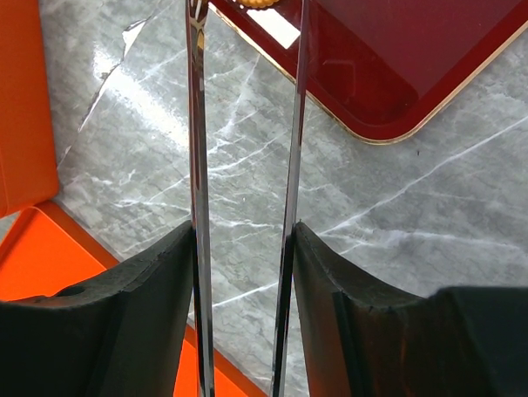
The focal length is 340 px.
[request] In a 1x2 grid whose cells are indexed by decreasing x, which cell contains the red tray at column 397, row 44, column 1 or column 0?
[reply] Column 0.
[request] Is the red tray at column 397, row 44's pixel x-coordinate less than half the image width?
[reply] No.
